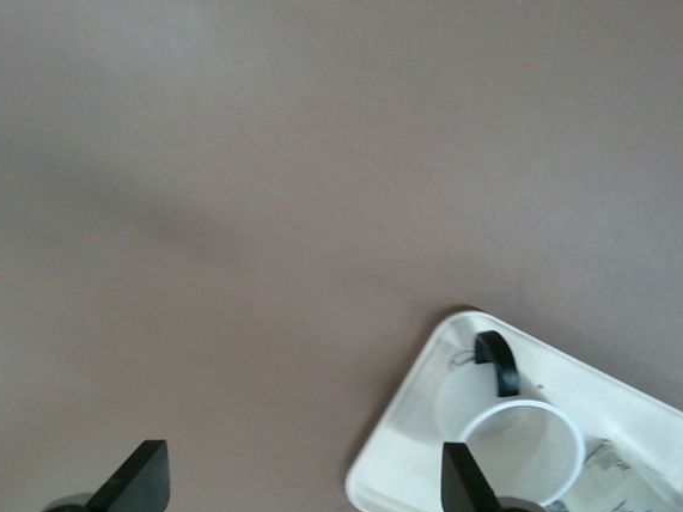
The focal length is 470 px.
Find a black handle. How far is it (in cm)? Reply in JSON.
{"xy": [491, 347], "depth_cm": 34.0}
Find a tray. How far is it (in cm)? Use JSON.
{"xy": [395, 475], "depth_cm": 43.3}
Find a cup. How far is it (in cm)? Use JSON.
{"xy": [525, 443], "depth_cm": 39.8}
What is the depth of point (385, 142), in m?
0.35
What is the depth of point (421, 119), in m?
0.35
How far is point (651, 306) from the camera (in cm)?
39.2
